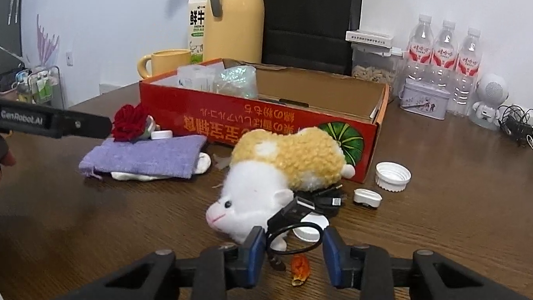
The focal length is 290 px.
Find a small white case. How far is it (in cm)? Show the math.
Location: (367, 198)
Edges: (354, 194), (381, 202)
Apparent span = sqrt((381 - 354)^2 + (202 - 194)^2) = 28 px
Actual span ≈ 2.7 cm
Depth = focal length * actual span / apparent span = 290 * 2.7 / 28 = 28.0 cm
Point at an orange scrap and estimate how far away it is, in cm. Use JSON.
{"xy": [300, 267], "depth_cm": 19.5}
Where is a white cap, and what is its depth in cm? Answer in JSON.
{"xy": [392, 177], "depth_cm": 31.0}
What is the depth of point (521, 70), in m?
0.550
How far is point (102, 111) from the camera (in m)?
0.450
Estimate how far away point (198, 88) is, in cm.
37.5
